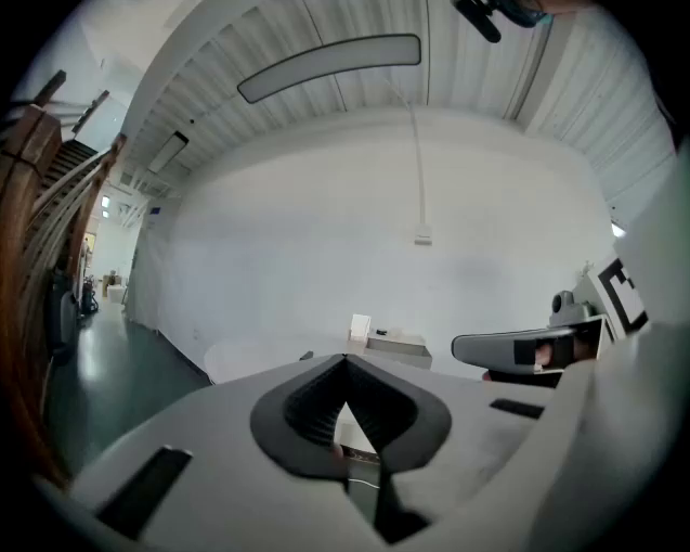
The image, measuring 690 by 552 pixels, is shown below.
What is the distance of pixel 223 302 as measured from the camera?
1.065 m

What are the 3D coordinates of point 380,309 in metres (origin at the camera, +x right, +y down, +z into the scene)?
(0.177, 0.167, 0.793)

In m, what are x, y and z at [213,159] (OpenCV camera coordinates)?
(-1.746, -1.552, 1.560)

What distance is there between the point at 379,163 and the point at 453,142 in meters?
0.571

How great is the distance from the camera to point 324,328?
84.6cm

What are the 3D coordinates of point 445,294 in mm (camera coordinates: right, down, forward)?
(491, 90, 725)

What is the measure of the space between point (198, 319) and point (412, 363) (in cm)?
162.4

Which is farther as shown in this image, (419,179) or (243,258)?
(243,258)

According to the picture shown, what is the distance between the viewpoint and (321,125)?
3.782 feet

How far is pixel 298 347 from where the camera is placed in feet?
2.018

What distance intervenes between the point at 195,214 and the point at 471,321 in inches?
101.84

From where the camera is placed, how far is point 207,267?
118.0 cm

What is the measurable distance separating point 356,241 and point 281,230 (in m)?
0.521

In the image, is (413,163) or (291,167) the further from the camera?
(291,167)

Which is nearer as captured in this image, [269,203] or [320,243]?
[320,243]

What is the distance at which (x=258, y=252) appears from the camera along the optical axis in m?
1.045

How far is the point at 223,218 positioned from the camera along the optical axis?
1223 mm

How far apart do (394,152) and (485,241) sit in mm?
796

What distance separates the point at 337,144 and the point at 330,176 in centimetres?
33.1

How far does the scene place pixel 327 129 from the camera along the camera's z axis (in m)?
1.118

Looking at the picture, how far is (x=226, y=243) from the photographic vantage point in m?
1.151
